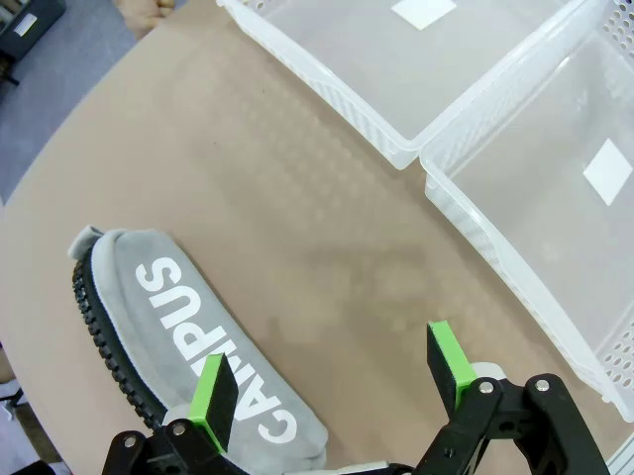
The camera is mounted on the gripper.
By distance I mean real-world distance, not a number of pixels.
<question>Measure pixel (179,123) to pixel (309,218), straight line. Reply in plain English.</question>
<answer>As the crow flies, pixel (179,123) to pixel (309,218) is 5.5 inches.</answer>
<question>Now find how far pixel (394,28) is from pixel (354,138). Reply in plain English.</question>
<answer>In the real scene, pixel (354,138) and pixel (394,28) are separated by 4.3 inches, point to point.</answer>
<question>Checking: how far is pixel (454,129) from pixel (337,120)? Reply in plain English.</question>
<answer>From pixel (454,129) to pixel (337,120) it is 4.0 inches.</answer>
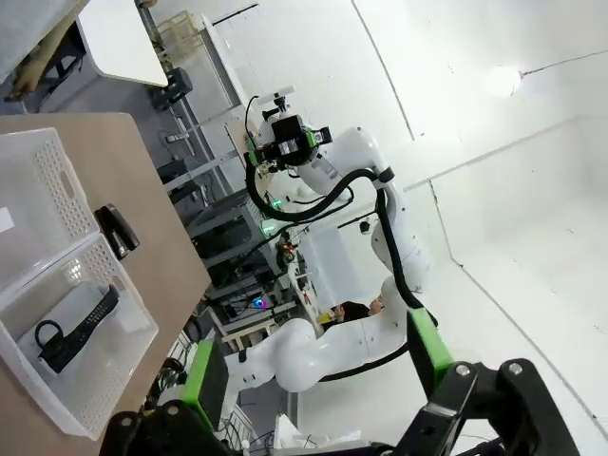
<question>Measure pixel (212,276) to pixel (277,427), straight line. Reply in plain English.</question>
<answer>As the crow flies, pixel (212,276) to pixel (277,427) is 72.7 inches.</answer>
<question>Now find how far pixel (309,83) is from pixel (229,424). Reply in plain English.</question>
<answer>In the real scene, pixel (229,424) and pixel (309,83) are separated by 143.5 inches, point to point.</answer>
<question>Checking: how far is pixel (375,418) from pixel (91,180)? Reply in plain English.</question>
<answer>From pixel (375,418) to pixel (91,180) it is 119.8 inches.</answer>
